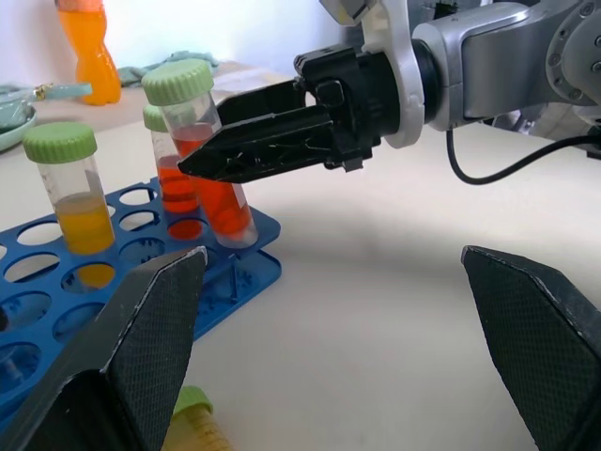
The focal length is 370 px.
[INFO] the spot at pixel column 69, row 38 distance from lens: 0.544 meters
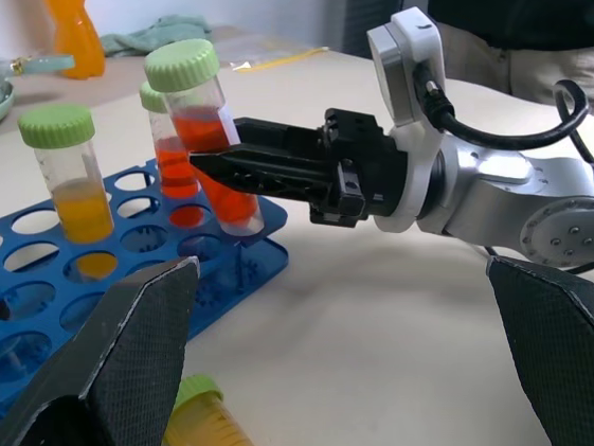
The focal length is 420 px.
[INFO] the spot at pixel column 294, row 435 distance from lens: 0.203 meters
